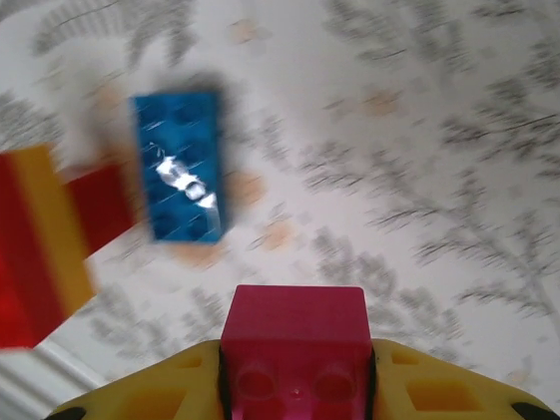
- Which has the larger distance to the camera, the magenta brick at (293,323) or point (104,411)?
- The magenta brick at (293,323) is the more distant one.
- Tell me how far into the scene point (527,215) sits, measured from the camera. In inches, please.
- 6.5 inches, roughly.
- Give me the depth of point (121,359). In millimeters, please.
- 226 millimeters from the camera.
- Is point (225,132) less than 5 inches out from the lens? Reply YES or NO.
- NO
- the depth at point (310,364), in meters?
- I'd estimate 0.081 meters.
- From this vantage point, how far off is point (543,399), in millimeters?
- 190 millimeters from the camera.
